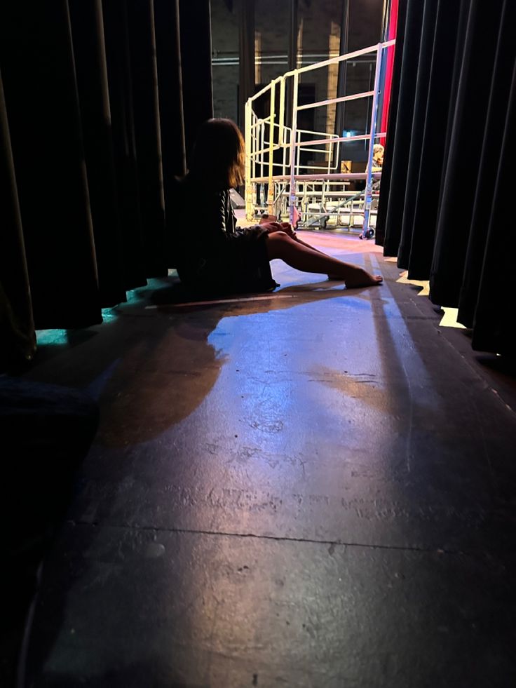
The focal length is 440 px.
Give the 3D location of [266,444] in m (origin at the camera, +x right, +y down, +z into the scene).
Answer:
(0.02, 0.19, 0.83)

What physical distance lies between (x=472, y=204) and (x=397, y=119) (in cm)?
100

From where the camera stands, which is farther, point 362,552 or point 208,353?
point 208,353

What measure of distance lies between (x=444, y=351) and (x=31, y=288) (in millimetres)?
1220

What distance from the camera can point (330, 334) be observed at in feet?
4.70

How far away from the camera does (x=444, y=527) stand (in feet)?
2.07

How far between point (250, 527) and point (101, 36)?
4.80 ft

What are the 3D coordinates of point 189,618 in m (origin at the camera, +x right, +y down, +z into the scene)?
(-0.08, 0.31, 0.50)

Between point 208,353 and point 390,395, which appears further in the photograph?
point 208,353

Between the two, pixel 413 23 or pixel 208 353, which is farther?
pixel 413 23

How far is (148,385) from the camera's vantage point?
108 cm

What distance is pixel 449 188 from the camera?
1362 millimetres

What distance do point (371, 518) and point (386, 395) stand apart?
42cm

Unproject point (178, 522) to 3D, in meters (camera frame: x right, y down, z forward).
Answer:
(-0.11, 0.26, 0.64)

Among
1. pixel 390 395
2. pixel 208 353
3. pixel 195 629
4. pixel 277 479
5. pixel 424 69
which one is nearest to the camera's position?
pixel 195 629

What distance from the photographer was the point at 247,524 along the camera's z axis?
0.64 meters

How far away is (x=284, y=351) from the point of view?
4.24 ft

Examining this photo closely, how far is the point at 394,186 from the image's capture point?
2.17 meters

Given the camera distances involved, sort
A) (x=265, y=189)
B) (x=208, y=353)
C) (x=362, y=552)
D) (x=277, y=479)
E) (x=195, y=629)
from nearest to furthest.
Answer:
(x=195, y=629)
(x=362, y=552)
(x=277, y=479)
(x=208, y=353)
(x=265, y=189)

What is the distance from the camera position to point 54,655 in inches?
18.1

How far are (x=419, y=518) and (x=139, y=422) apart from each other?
553 mm

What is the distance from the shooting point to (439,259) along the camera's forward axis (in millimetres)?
1438

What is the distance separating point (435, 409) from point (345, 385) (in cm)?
21
